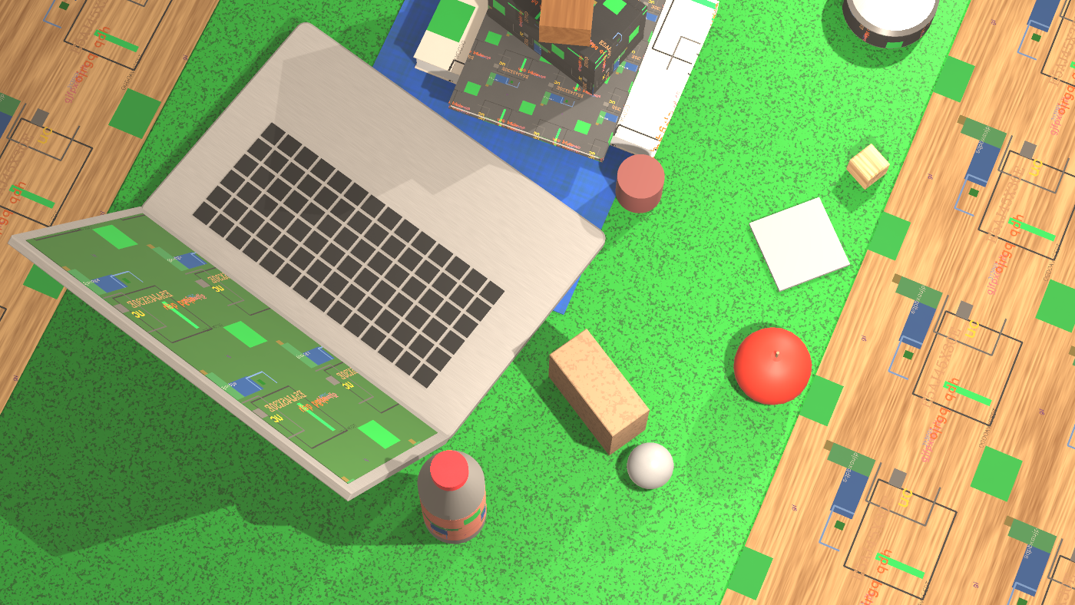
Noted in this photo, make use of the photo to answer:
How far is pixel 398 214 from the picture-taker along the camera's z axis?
77.86 inches

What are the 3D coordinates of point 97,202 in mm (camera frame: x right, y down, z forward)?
(-551, -126, 2800)

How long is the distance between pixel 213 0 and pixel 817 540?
3.390 ft

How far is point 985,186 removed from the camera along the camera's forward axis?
2816 millimetres

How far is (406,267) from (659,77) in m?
0.286

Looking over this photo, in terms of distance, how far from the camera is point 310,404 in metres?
1.816

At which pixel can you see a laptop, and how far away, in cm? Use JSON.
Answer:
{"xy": [331, 265], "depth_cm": 196.4}

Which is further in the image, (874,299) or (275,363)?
(874,299)

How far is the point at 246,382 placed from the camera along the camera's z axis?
178.3 cm

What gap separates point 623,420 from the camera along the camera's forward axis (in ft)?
6.119

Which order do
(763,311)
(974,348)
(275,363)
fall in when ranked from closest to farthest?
(275,363) < (763,311) < (974,348)

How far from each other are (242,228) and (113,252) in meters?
0.148

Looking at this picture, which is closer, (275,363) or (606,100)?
(275,363)

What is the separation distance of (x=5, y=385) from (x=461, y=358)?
3.222 ft

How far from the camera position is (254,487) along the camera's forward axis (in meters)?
1.915

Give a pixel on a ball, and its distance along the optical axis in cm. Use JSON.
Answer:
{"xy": [649, 465], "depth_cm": 188.3}

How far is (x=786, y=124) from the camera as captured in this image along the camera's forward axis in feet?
6.630

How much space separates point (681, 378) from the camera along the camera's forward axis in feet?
6.390

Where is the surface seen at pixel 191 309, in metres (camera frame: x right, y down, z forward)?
(-0.286, 0.005, 1.848)
